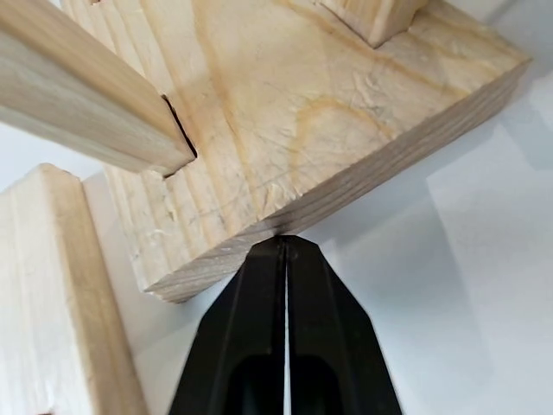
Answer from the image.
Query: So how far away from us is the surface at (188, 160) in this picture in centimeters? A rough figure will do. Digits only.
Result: 10
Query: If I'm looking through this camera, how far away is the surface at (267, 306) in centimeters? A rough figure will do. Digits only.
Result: 6
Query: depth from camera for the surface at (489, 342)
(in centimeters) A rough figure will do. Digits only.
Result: 9
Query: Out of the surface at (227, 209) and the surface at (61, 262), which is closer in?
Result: surface at (227, 209)
